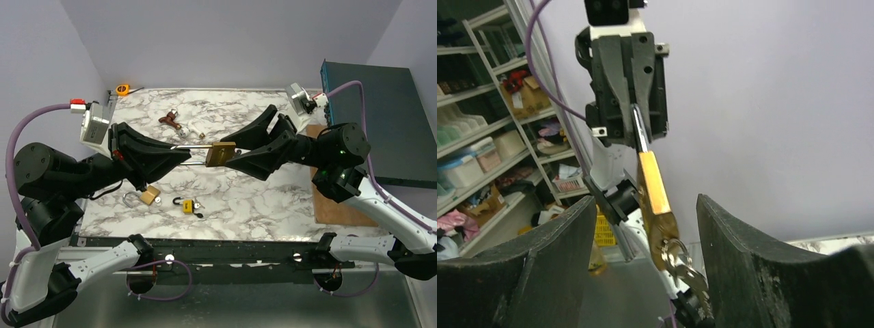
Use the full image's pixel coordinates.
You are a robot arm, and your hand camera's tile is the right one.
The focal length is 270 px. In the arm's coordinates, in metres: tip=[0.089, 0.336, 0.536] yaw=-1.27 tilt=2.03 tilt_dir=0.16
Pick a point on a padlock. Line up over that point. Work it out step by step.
Padlock: at (653, 184)
Spot straight below the gripper: (646, 200)
Offset right in the image ≈ 0.006 m
Offset up in the image ≈ 0.002 m
Image right, in the arm's axes = (cos(yaw), sin(yaw)) = (cos(-1.27), sin(-1.27)) = (0.296, -0.955)
Image up, in the arm's axes = (-sin(yaw), cos(yaw)) = (0.955, 0.296)
Move = offset right × image right + offset up × image up = 0.006 × (0.296, -0.955) + 0.002 × (0.955, 0.296) = (0.004, -0.005) m
Target = tip + move = (0.089, 0.336) + (0.004, -0.005) = (0.093, 0.331) m
Length of the move = √(0.004² + (-0.005)²) = 0.006 m
Already lined up (within 0.02 m)? 0.006 < 0.02, so yes
